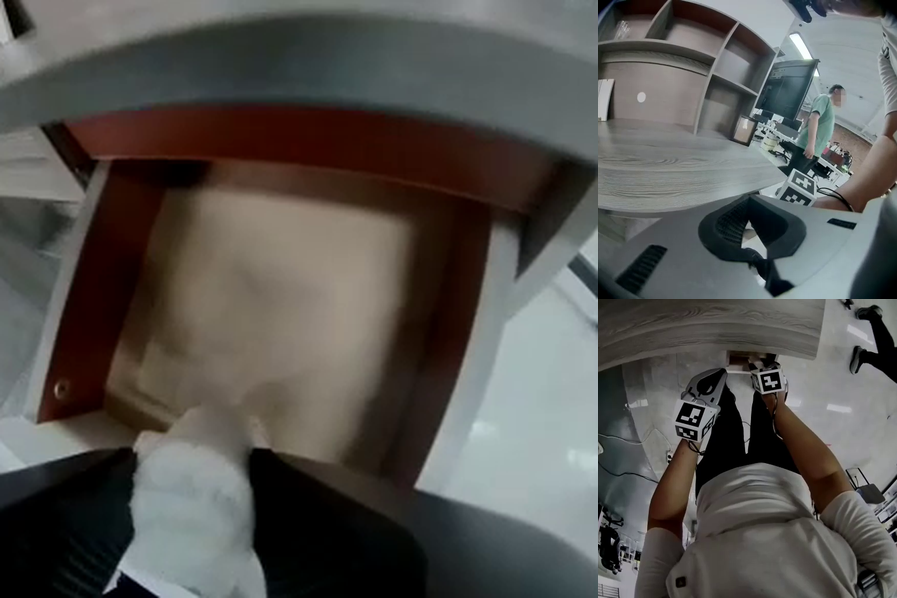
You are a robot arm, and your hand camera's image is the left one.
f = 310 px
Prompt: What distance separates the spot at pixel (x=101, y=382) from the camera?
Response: The spot at pixel (x=101, y=382) sits about 16.6 cm away.

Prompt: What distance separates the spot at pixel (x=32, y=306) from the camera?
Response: The spot at pixel (x=32, y=306) sits about 68.9 cm away.

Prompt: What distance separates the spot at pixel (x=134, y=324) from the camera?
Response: The spot at pixel (x=134, y=324) sits about 17.7 cm away.

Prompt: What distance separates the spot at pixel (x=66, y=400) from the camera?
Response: The spot at pixel (x=66, y=400) sits about 14.0 cm away.

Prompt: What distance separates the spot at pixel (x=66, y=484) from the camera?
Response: The spot at pixel (x=66, y=484) sits about 5.1 cm away.

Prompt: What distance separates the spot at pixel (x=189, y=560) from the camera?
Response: The spot at pixel (x=189, y=560) sits about 7.1 cm away.

